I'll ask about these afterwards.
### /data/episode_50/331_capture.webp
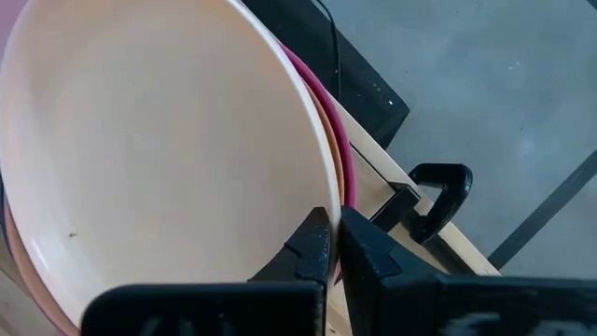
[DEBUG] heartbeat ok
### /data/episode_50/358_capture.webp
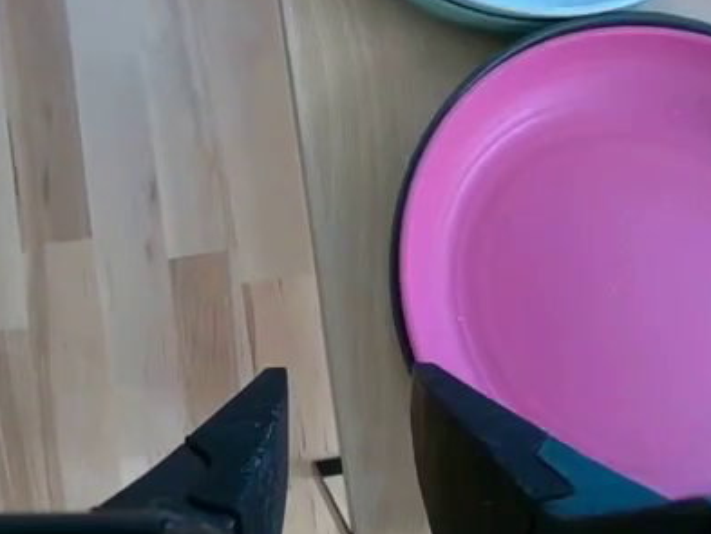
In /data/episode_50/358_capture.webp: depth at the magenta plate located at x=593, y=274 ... 0.235m
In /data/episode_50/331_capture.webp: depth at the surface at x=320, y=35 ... 0.715m
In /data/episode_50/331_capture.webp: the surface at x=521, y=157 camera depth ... 1.221m
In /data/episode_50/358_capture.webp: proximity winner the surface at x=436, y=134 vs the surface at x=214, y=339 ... the surface at x=436, y=134
